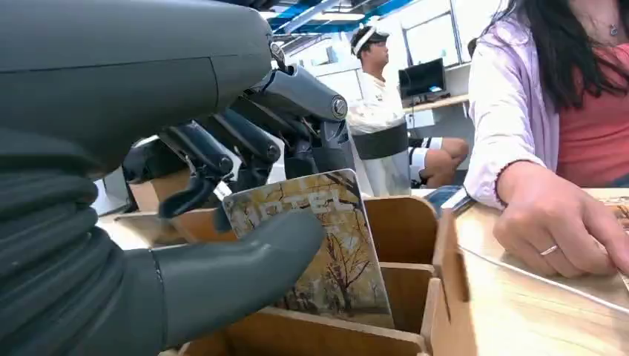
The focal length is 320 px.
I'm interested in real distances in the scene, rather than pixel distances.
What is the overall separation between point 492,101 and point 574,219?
343 mm

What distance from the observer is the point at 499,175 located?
0.374 m

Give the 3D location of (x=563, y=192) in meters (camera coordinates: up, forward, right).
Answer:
(-0.011, 0.269, 0.208)

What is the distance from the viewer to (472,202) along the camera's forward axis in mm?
438

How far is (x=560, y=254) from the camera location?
9.74 inches

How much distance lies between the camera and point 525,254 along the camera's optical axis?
0.270m

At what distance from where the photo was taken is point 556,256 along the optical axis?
0.818 feet

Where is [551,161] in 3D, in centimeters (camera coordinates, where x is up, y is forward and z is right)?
(3.3, 56.4, 41.6)

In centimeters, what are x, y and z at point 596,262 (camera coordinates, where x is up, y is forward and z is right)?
(-6.1, 23.0, 20.3)

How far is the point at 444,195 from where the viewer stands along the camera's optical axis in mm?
471

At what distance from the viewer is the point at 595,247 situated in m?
0.233

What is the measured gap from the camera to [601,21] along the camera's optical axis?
0.538 m

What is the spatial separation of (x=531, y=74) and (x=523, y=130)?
0.130m

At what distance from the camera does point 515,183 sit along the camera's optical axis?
332mm
